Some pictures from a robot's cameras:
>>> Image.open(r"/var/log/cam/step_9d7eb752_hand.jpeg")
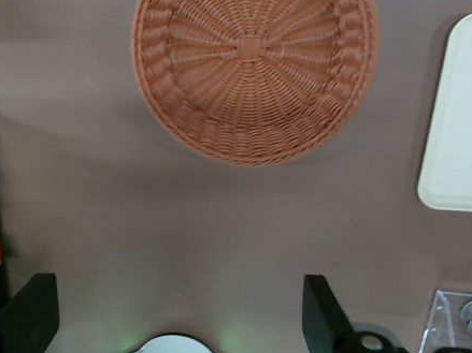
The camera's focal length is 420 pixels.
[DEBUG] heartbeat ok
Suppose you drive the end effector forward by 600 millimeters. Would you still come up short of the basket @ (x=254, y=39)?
no
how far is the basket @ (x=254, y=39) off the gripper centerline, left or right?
I'd say 65 millimeters to the right.
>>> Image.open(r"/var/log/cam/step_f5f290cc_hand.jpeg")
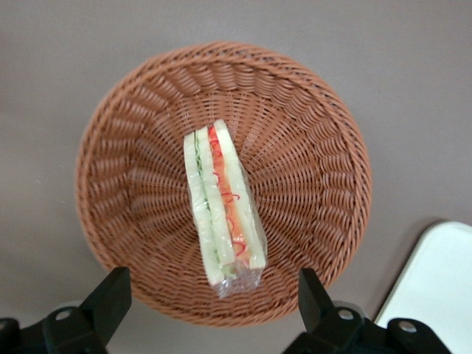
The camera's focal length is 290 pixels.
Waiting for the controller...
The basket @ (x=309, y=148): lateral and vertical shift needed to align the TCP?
92 millimeters to the right and 63 millimeters up.
